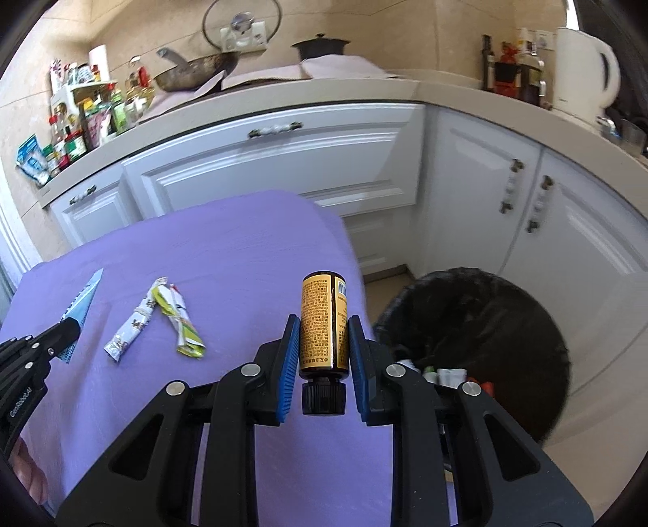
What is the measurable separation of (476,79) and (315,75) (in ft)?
1.916

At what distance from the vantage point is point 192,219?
0.344m

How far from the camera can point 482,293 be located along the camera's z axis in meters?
0.315

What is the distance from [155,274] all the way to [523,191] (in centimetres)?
62.0

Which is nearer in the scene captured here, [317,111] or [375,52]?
[317,111]

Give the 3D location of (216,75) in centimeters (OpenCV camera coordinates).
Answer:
(-30.4, -52.4, 50.8)

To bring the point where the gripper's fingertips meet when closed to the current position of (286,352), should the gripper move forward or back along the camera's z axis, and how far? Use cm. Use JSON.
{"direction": "back", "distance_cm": 4.0}

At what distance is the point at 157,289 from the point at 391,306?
0.870ft

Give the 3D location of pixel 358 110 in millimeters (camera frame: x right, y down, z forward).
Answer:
(80, -355, 509)

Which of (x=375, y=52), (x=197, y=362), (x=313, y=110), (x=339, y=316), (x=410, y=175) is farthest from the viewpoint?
(x=375, y=52)

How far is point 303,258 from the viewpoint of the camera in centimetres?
25.6

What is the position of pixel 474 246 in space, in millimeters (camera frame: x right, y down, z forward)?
(378, -38, 549)

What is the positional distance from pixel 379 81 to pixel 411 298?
20.74 inches

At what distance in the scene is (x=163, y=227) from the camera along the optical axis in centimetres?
33.5

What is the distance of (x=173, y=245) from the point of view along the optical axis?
11.81 inches

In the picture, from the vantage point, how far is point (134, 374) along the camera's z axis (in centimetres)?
15.8

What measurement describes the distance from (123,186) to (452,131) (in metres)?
0.865

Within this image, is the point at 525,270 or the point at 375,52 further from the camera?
the point at 375,52

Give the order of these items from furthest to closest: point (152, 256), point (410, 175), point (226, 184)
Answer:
point (410, 175), point (226, 184), point (152, 256)

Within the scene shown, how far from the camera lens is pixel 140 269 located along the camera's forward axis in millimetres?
268

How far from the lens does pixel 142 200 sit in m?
0.494

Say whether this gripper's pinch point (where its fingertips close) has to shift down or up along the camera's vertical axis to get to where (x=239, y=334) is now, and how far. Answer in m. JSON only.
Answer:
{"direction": "down", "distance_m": 0.023}

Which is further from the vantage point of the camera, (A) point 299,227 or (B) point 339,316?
(A) point 299,227

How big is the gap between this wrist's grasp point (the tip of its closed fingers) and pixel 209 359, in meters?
0.111

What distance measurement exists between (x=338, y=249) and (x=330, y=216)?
149 mm

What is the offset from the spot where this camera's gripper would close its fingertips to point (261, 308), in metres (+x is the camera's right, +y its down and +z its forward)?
(-0.057, 0.004, 0.081)

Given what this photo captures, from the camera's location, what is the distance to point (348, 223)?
0.781 metres
